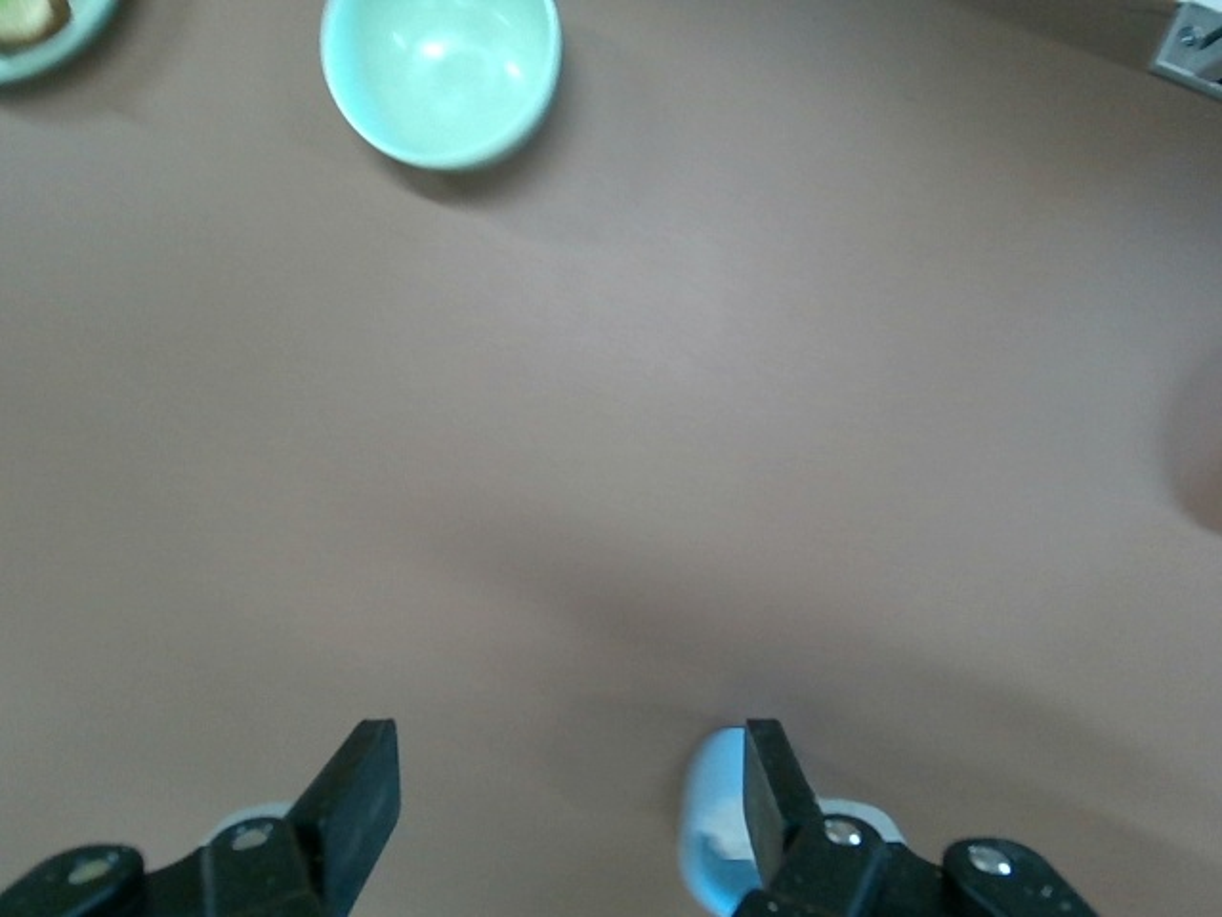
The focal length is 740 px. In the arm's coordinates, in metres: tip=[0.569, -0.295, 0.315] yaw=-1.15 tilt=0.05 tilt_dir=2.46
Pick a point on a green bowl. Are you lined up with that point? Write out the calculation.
Green bowl: pixel (443, 81)
Going straight down, the gripper lands at: (622, 508)
Offset right in the picture ≈ -0.104 m
Offset up in the picture ≈ 0.269 m
Picture right, in the arm's axes = (cos(yaw), sin(yaw)) = (cos(-1.15), sin(-1.15)) = (0.408, -0.913)
Picture up, in the arm's axes = (-sin(yaw), cos(yaw)) = (0.913, 0.408)
Move = offset right × picture right + offset up × picture up = -0.104 × (0.408, -0.913) + 0.269 × (0.913, 0.408) = (0.203, 0.205) m
Goal = tip + move = (0.569, -0.295) + (0.203, 0.205) = (0.772, -0.090) m
Distance to move = √(0.203² + 0.205²) = 0.289 m
Lined up (within 0.02 m)? 0.289 ≥ 0.02, so no
